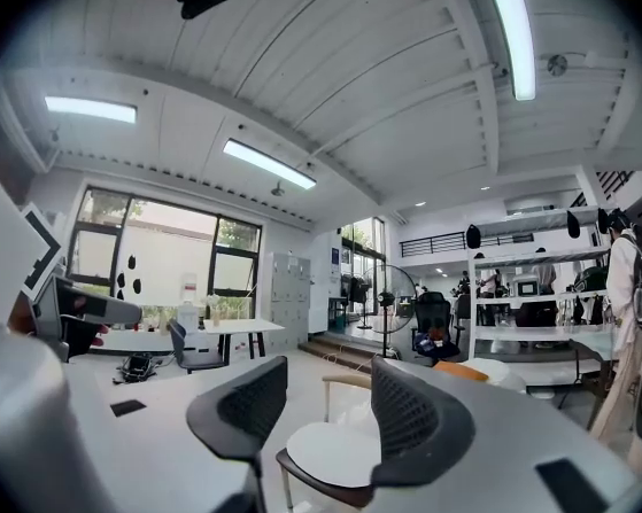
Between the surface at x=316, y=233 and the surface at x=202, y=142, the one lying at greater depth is the surface at x=316, y=233.
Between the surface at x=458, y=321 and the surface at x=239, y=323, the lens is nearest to the surface at x=239, y=323.
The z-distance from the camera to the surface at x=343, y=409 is 1.48 meters.
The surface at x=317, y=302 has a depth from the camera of 4.31 meters.
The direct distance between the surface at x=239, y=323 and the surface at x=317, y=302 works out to 2.53 meters.
